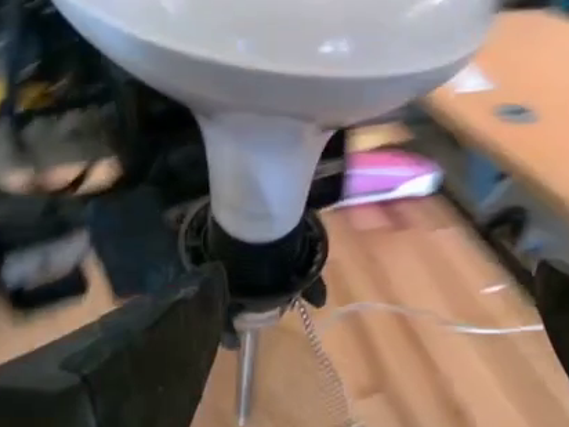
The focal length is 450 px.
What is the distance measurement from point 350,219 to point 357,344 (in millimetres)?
212

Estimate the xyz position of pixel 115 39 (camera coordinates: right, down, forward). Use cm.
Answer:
(-4.1, -4.3, 11.4)

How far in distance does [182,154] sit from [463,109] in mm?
655

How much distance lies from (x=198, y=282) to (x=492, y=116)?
760 millimetres

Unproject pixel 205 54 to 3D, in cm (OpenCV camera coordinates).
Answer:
(-1.9, -3.9, 11.0)

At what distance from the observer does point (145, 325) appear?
7.3 centimetres

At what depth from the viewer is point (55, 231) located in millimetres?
205

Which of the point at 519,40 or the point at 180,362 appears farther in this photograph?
the point at 519,40

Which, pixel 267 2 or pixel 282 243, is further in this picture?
pixel 282 243

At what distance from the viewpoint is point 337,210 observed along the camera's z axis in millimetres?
646

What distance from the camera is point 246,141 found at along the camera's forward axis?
14.4cm

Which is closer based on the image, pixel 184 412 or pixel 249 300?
pixel 184 412

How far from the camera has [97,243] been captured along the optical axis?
0.694ft

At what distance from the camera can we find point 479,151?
2.240 feet

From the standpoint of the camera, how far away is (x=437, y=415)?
0.387 meters

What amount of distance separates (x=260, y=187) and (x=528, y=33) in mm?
1279

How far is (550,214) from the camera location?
0.544m

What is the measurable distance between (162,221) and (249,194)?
0.205ft

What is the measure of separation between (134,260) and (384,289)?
35.8 centimetres

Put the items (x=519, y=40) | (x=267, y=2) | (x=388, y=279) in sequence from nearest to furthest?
(x=267, y=2) < (x=388, y=279) < (x=519, y=40)

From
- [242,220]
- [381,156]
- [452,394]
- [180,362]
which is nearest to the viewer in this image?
[180,362]

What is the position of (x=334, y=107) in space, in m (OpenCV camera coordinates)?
(0.014, -0.030, 0.124)

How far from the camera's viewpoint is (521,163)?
597 millimetres
